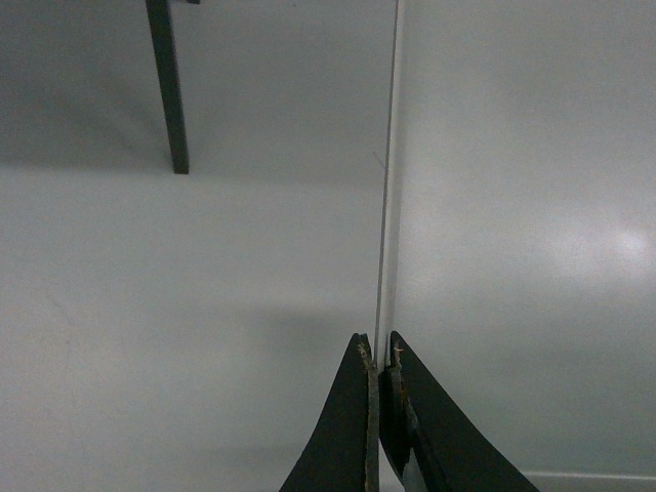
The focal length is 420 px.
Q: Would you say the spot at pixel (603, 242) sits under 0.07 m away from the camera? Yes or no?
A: No
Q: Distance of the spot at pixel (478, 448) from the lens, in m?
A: Approx. 0.065 m
